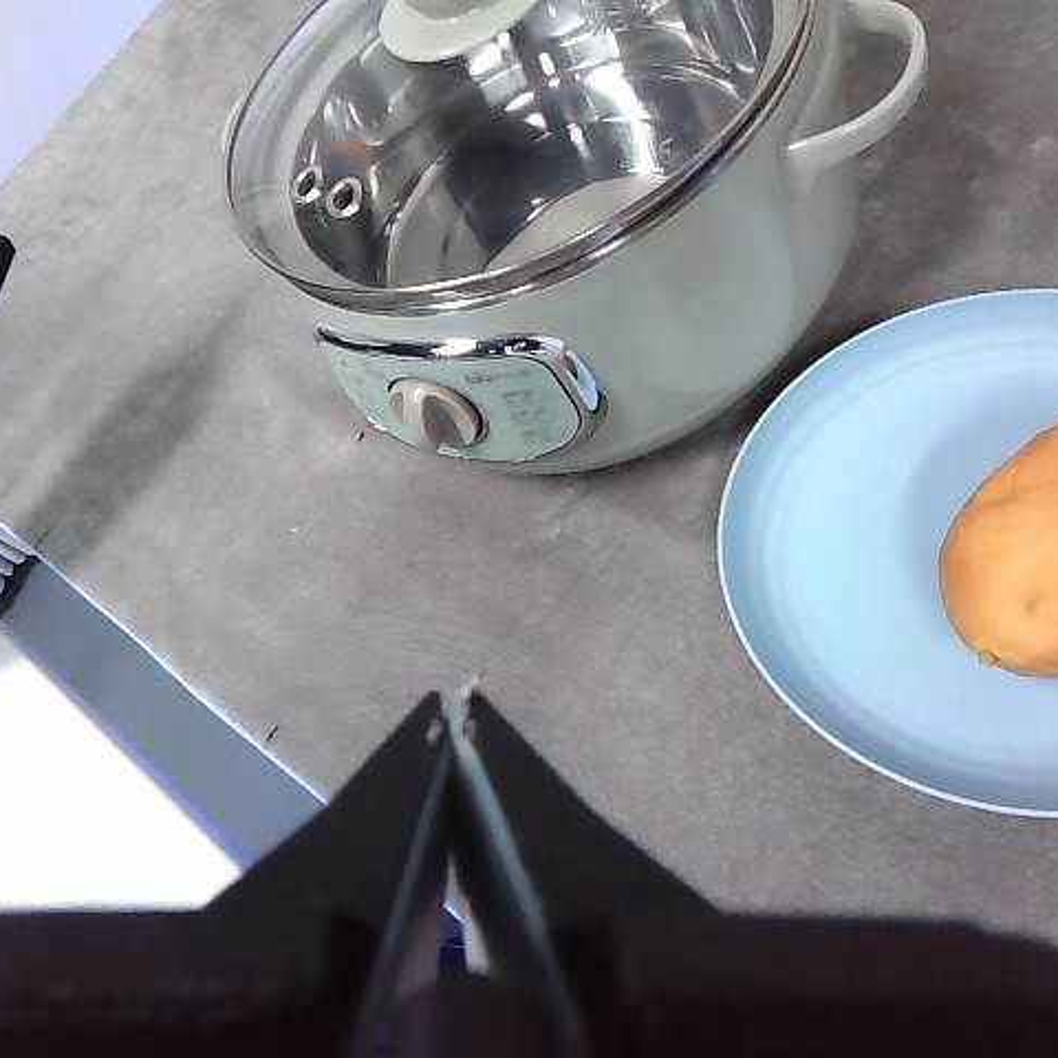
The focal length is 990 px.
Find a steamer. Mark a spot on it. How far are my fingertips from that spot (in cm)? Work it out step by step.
Where the fingertips would meet: pixel (453, 717), depth ≈ 13.4 cm
Steamer: pixel (613, 287), depth ≈ 34.2 cm
Forward = object depth - fingertip depth = 34.2 - 13.4 = 20.8 cm
Right of the fingertips ≈ 5.5 cm
Down from the fingertips ≈ -10.8 cm
Distance = sqrt(forward^2 + right^2 + down^2) = sqrt(20.8^2 + 5.5^2 + (-10.8)^2) = 24.1 cm
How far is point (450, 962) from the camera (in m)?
0.164
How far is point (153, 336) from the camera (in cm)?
62.9
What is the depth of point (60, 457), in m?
0.610
